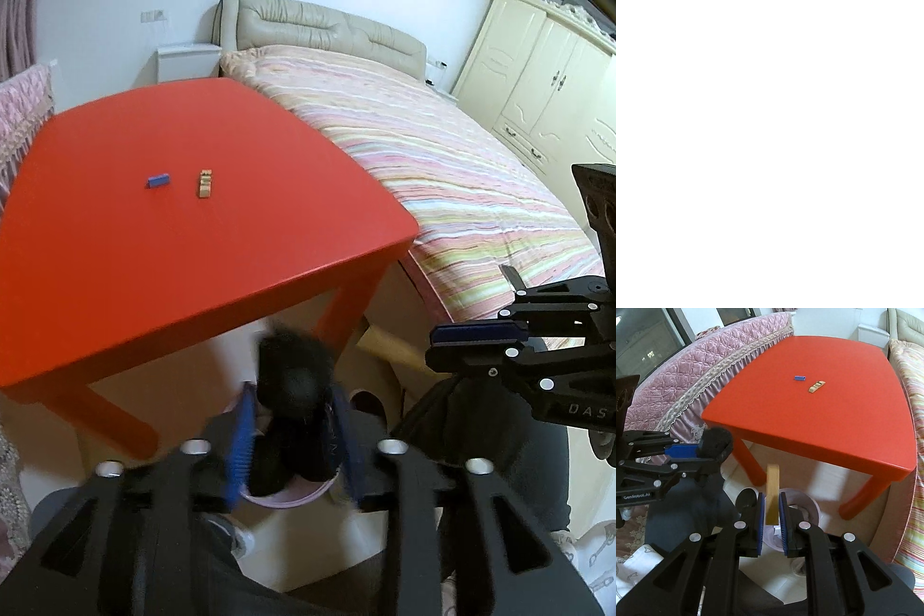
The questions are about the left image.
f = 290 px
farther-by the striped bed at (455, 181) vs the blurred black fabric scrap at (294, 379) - 0.548 m.
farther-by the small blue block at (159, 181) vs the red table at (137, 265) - 0.061 m.
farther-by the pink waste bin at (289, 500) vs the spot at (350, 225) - 0.066 m.
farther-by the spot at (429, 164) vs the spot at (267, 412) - 0.541 m.
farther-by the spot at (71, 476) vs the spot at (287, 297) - 0.127 m.
